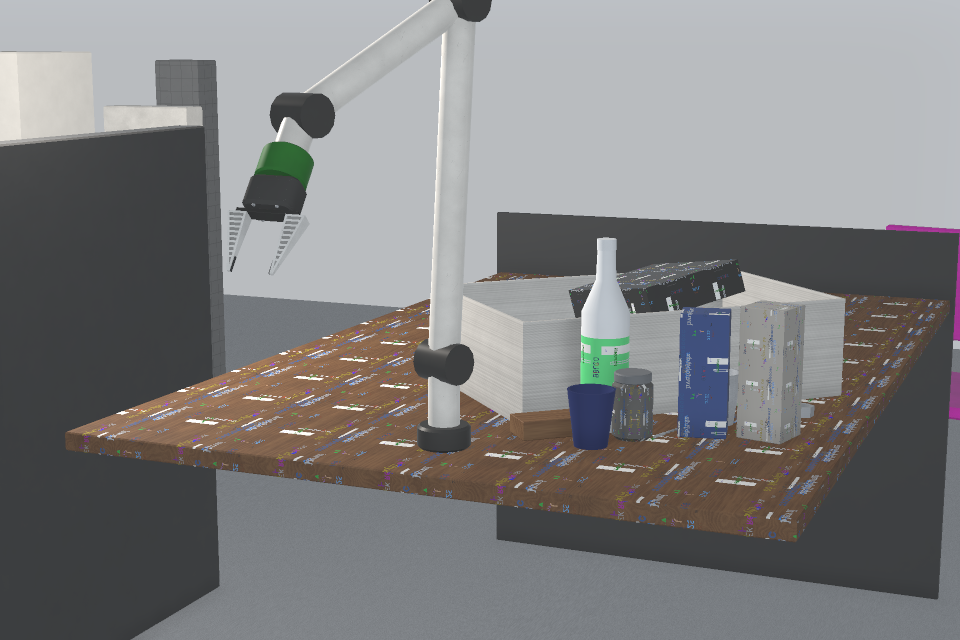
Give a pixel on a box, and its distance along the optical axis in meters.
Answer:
[704,372], 2.315 meters

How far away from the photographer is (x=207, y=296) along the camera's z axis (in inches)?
143.41

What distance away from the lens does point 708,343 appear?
2.306 meters

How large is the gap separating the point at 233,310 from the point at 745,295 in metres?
5.115

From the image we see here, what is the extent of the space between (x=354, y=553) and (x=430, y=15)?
7.143ft

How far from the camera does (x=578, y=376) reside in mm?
2420

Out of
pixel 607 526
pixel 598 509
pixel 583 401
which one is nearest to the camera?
pixel 598 509

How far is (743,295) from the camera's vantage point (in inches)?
113.52

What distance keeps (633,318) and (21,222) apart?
1304 millimetres

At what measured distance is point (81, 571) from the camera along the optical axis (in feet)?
10.708

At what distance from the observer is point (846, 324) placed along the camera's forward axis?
327.0 cm

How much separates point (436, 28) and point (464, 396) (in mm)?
711

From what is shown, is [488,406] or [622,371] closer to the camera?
[622,371]

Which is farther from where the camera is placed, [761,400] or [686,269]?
[686,269]

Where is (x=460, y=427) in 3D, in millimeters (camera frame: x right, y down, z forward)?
(-29, 161, 2261)

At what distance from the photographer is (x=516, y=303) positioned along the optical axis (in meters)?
2.793

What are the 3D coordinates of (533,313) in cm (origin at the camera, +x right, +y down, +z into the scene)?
(9.9, -1.2, 281.0)

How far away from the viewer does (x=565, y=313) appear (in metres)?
2.834
